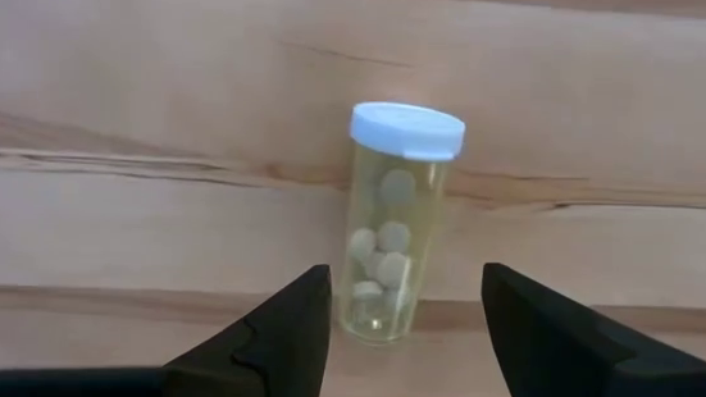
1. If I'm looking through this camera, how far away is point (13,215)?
125 mm.
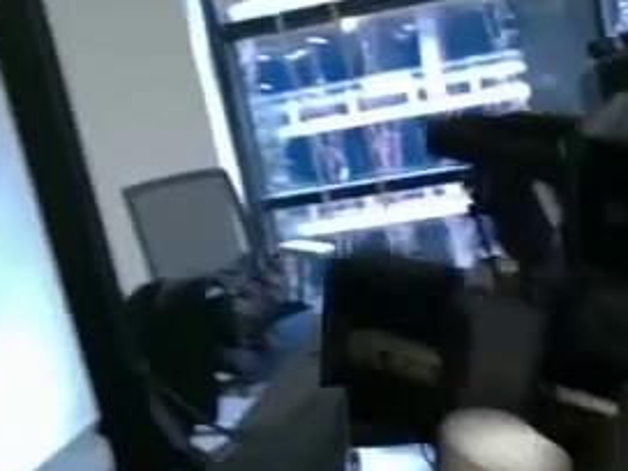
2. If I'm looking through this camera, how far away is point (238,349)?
2745 mm.
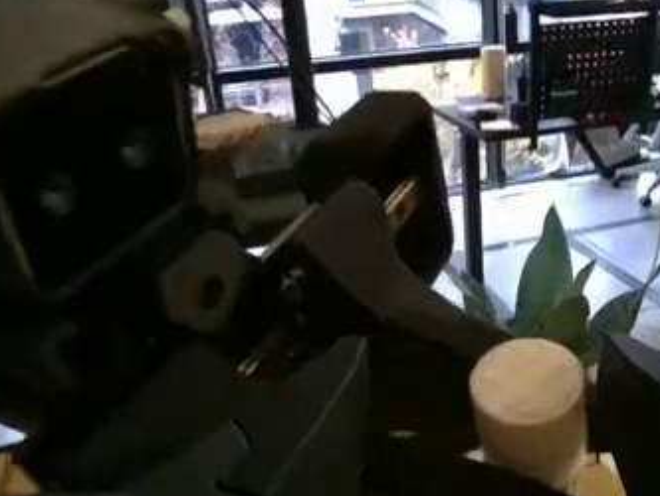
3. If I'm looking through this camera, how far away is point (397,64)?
3893 mm.
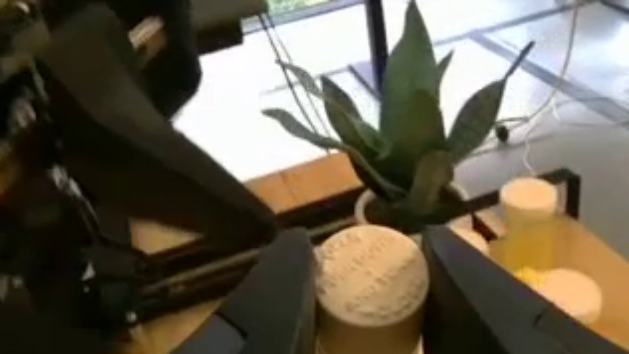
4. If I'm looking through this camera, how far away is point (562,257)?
371 mm.
